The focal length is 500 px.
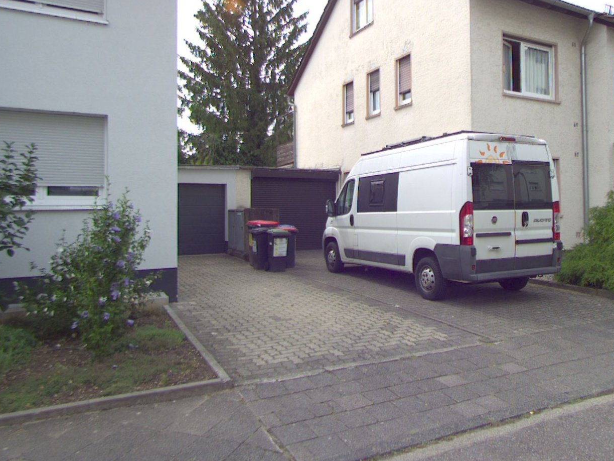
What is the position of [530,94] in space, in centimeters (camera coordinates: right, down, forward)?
(530, -308, 1126)

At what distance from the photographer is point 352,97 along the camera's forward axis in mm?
15656

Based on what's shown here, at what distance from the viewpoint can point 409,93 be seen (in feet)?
44.2

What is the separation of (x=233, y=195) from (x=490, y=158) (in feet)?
30.0

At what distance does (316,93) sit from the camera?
58.6ft

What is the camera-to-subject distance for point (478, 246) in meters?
6.91

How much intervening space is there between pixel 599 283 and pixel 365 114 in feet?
27.6

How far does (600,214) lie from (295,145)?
12563mm

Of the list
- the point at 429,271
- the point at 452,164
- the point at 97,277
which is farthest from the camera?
the point at 429,271

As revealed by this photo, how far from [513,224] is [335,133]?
993cm

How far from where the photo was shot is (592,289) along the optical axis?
8.17m

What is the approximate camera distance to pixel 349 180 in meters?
10.3

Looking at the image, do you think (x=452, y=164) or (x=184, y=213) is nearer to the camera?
(x=452, y=164)

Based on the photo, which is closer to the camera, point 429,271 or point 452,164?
point 452,164

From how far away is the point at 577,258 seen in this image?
28.2 feet

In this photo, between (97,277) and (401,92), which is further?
(401,92)

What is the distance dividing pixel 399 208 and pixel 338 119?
28.2ft

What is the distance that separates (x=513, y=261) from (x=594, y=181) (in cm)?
657

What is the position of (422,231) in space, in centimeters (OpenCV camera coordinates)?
(186, 1, 788)

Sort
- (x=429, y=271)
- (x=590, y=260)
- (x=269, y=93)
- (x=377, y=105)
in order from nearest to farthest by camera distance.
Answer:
(x=429, y=271) < (x=590, y=260) < (x=377, y=105) < (x=269, y=93)

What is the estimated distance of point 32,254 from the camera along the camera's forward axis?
282 inches

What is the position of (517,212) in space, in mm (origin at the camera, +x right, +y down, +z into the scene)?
(3189, -253, 7317)

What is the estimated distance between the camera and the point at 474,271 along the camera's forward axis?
6.93 metres
